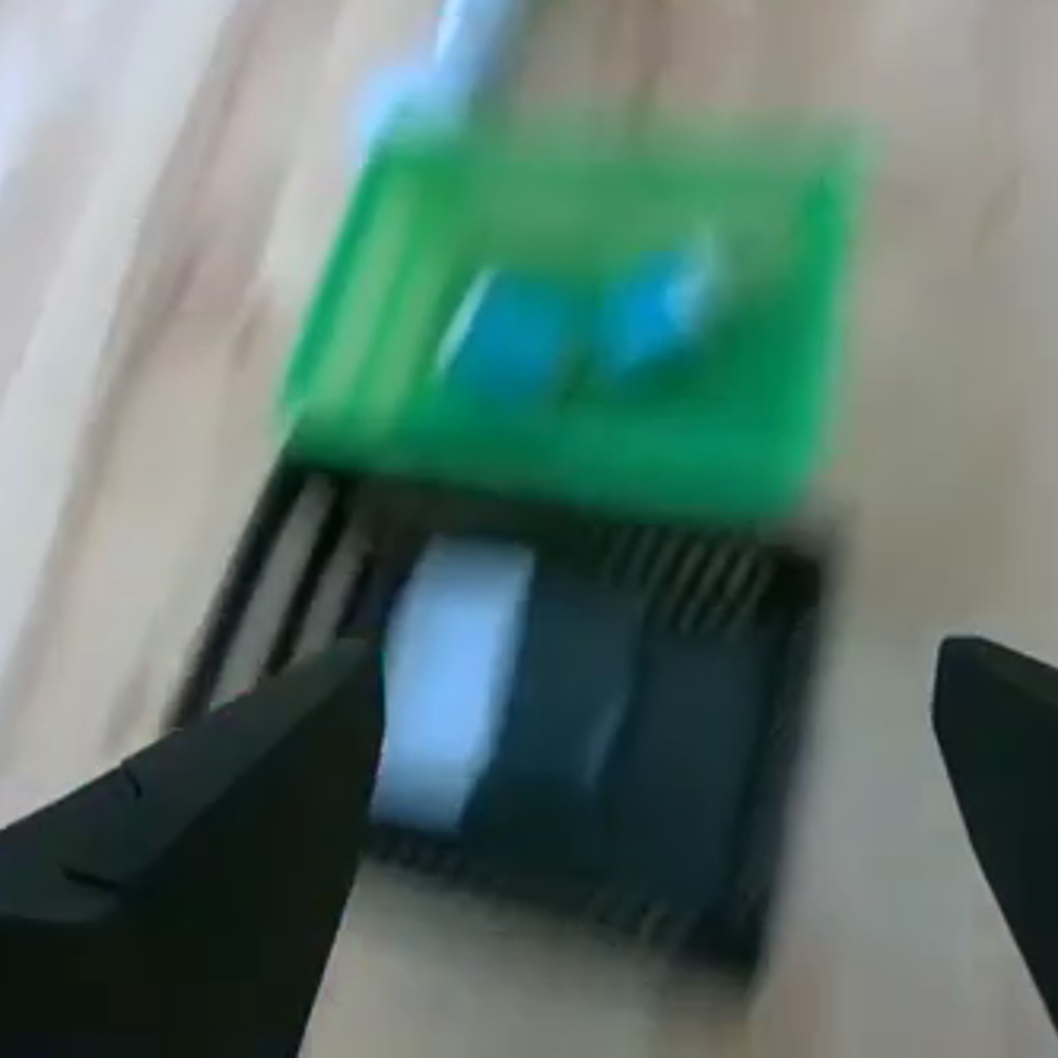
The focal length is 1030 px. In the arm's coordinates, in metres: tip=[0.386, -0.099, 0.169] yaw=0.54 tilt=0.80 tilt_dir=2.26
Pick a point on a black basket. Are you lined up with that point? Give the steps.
Black basket: pixel (344, 522)
Where the gripper would land if lowered vertically: (722, 858)
Offset right in the picture ≈ -0.105 m
Offset up in the picture ≈ 0.095 m
Picture right, in the arm's axes = (cos(yaw), sin(yaw)) = (cos(0.54), sin(0.54)) = (0.858, 0.514)
Picture up, in the arm's axes = (-sin(yaw), cos(yaw)) = (-0.514, 0.858)
Move = offset right × picture right + offset up × picture up = -0.105 × (0.858, 0.514) + 0.095 × (-0.514, 0.858) = (-0.139, 0.028) m
New position = tip + move = (0.386, -0.099) + (-0.139, 0.028) = (0.247, -0.071) m
Distance to move = √((-0.139)² + 0.028²) = 0.142 m
Lined up (within 0.02 m)? 0.142 ≥ 0.02, so no
